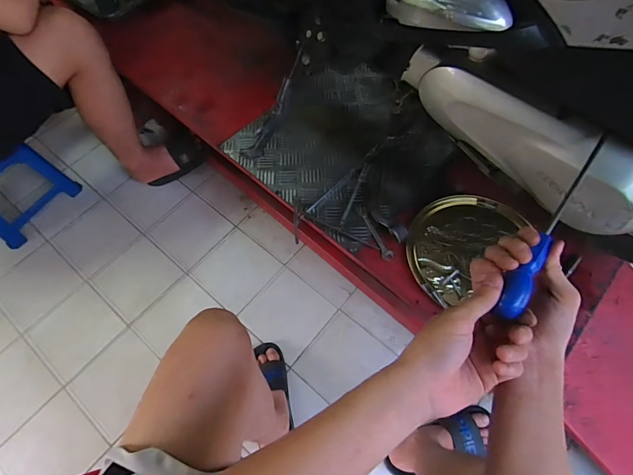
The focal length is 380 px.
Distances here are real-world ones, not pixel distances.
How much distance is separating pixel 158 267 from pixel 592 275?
1031mm

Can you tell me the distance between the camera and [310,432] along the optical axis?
307 millimetres

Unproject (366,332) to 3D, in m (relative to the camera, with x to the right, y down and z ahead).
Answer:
(0.126, 0.244, 0.967)

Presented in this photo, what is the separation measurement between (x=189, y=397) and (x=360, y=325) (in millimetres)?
623

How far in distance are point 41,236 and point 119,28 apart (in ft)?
2.123

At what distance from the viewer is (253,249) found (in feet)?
3.572

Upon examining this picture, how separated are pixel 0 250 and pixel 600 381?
5.178 feet

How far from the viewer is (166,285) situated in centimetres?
104.1

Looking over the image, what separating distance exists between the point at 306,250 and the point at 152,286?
17.48 inches

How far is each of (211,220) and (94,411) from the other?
0.576m

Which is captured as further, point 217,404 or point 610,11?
point 217,404

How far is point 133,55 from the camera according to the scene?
100.0 cm

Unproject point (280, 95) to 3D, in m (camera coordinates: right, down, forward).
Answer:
(-0.061, -0.238, 0.630)

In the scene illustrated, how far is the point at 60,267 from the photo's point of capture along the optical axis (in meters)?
1.054

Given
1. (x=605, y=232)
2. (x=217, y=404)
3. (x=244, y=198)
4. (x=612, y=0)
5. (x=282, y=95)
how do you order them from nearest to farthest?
1. (x=612, y=0)
2. (x=217, y=404)
3. (x=605, y=232)
4. (x=282, y=95)
5. (x=244, y=198)

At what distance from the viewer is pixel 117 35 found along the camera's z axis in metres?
1.025

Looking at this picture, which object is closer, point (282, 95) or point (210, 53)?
point (282, 95)

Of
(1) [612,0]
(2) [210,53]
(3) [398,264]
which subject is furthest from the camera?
(2) [210,53]

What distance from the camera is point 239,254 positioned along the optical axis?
3.561 feet

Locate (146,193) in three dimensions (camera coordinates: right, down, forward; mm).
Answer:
(-542, -140, 1186)

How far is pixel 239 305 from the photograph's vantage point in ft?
3.250

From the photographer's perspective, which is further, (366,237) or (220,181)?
(220,181)

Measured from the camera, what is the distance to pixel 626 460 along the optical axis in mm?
788
